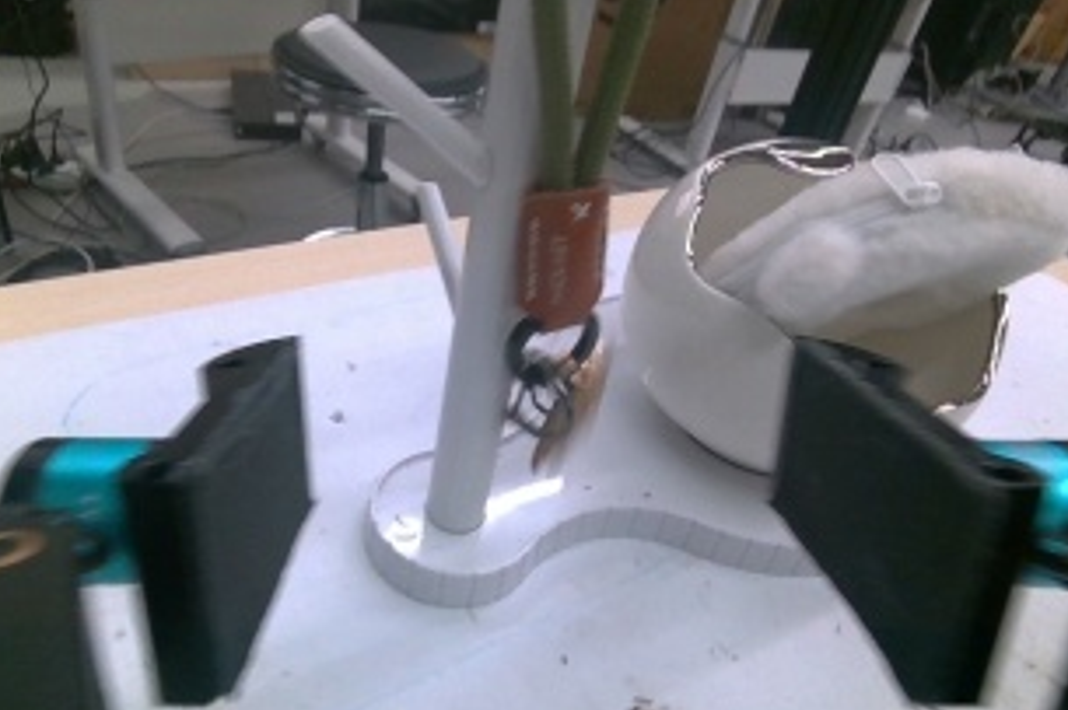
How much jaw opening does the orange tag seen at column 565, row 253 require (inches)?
0.9 in.

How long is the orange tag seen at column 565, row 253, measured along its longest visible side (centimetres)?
3.5 cm.

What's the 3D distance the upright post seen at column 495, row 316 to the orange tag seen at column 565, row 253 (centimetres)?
2.8 cm.

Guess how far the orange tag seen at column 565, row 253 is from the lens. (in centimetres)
18.5 cm.

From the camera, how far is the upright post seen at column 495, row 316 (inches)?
8.0 in.

